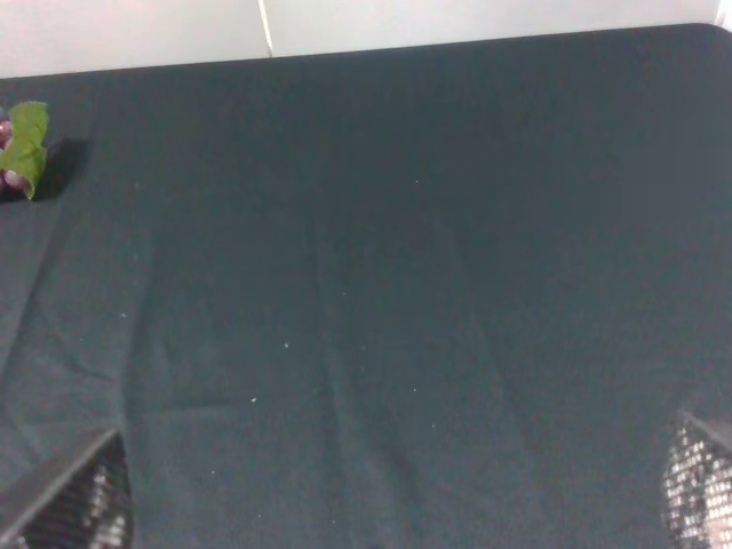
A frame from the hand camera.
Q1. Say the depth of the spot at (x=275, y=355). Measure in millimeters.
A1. 439 mm

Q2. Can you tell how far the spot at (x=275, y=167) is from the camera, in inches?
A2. 22.1 in

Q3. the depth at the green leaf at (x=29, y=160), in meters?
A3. 0.541 m

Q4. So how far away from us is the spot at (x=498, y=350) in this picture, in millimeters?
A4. 431 mm

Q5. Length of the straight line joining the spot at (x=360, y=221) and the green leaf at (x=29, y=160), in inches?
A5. 10.3 in

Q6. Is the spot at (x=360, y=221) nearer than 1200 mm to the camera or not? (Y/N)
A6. Y

